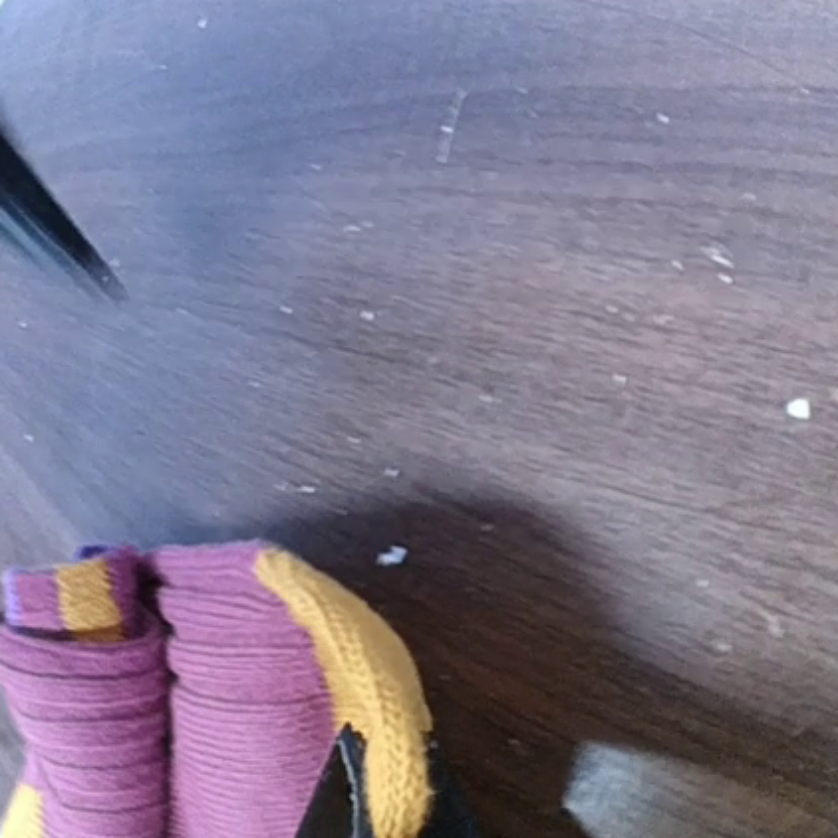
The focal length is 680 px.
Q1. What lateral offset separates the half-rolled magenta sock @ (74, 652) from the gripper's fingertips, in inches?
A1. 2 in left.

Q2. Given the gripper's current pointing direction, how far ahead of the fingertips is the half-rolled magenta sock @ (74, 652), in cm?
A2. 2 cm.

